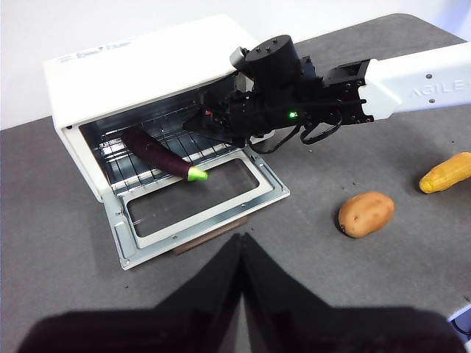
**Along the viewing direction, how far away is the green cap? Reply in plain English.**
From the lens, the green cap is about 557 mm away.

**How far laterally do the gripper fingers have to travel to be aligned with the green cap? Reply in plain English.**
Measured left/right from the fingertips, the green cap sits 77 mm left.

